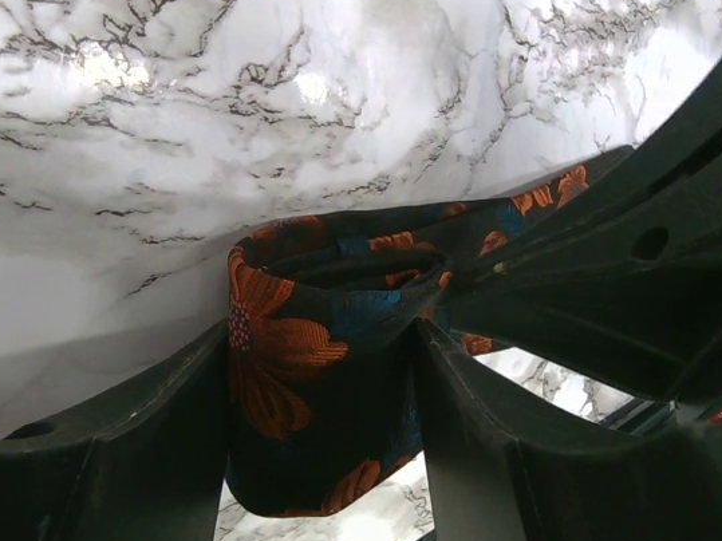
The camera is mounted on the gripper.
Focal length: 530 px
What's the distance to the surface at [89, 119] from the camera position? 0.122m.
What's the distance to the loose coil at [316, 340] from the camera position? 0.122m.
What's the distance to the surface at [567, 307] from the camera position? 0.158m.
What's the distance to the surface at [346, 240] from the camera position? 0.173m.
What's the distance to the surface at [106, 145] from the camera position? 0.126m.
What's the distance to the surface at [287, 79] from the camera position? 0.157m.
